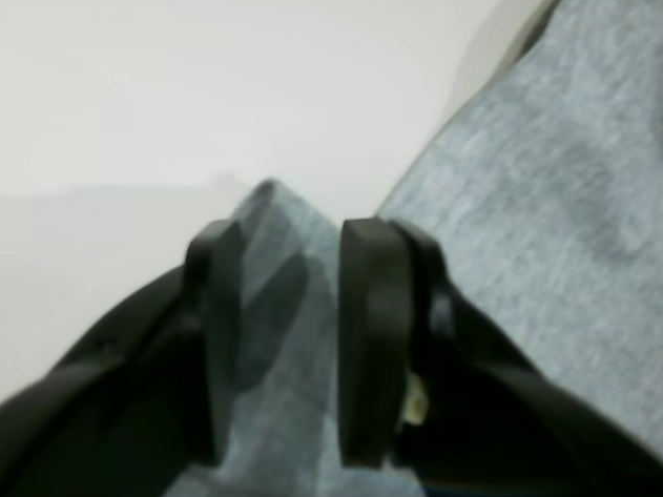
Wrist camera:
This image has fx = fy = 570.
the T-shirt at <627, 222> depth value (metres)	0.243
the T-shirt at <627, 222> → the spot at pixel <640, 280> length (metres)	0.029
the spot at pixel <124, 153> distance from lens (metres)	0.138
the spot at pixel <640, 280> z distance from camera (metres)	0.253
